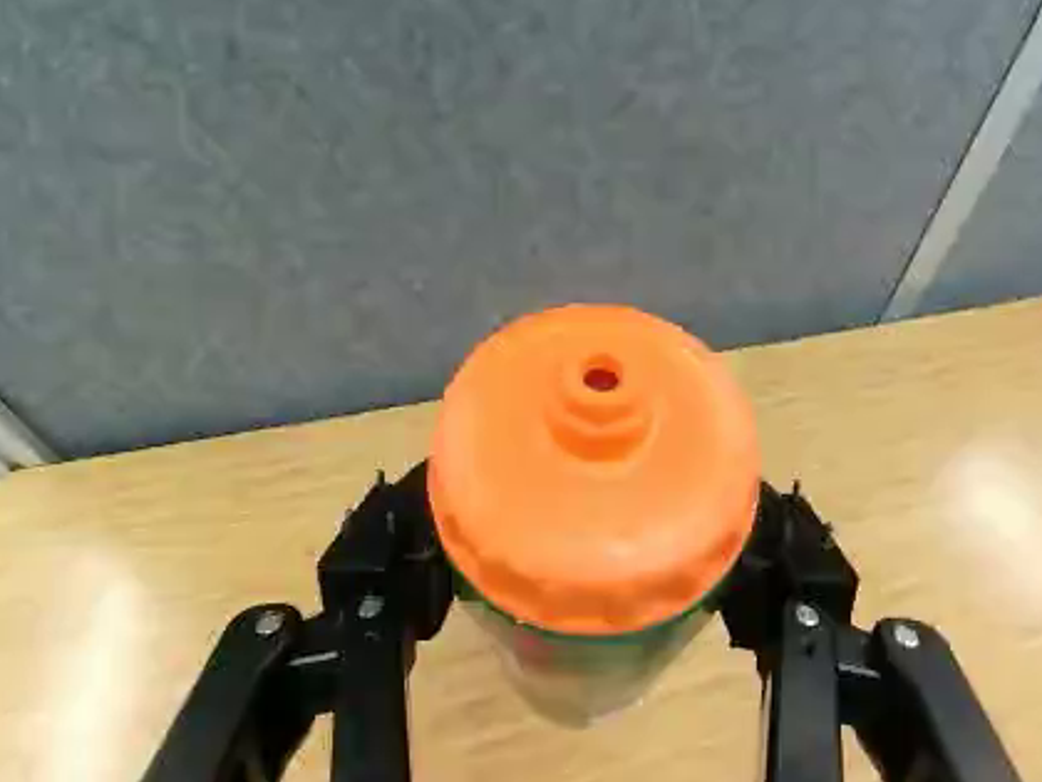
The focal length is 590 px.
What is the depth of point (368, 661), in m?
0.111
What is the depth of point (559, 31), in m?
0.370
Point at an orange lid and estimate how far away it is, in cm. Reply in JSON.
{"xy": [594, 443], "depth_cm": 10.2}
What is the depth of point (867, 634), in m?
0.124
